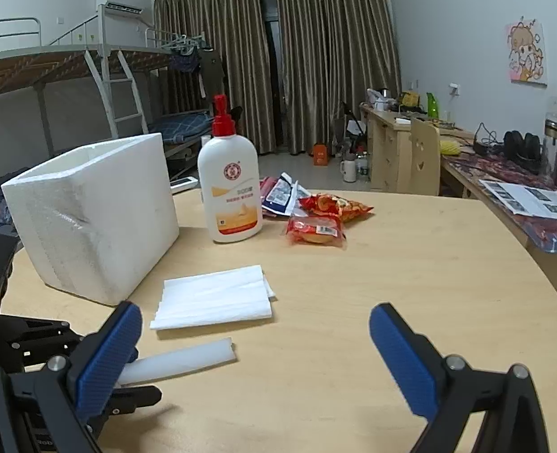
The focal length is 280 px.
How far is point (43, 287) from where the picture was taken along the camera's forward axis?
10.87 inches

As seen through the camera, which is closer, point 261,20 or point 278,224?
point 278,224

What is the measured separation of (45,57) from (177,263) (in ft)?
5.97

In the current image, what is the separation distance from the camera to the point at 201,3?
2.69 m

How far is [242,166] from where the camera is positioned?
0.33 m

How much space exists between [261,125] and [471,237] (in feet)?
11.22

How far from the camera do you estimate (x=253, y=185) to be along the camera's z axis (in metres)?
0.35

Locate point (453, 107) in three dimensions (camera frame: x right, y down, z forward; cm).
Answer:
(128.1, -83.8, 155.3)

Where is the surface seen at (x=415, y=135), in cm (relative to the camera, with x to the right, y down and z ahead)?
(53.1, -34.5, 92.2)

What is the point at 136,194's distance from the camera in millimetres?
280

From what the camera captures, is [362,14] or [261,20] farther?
[261,20]

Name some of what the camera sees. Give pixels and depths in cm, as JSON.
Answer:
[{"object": "box", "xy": [97, 215], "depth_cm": 22.1}, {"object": "bottle", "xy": [230, 188], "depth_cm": 33.5}, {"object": "sheet", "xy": [213, 298], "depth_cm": 26.3}, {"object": "packets", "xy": [321, 222], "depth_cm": 36.1}, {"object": "strip", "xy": [183, 359], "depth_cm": 19.6}]

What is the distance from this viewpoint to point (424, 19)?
1.67 meters

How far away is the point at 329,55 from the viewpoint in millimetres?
2892

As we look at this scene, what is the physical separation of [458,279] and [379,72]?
3404 millimetres

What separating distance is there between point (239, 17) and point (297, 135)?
1803 mm

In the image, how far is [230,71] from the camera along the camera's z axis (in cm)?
316.8

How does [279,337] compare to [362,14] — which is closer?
[279,337]
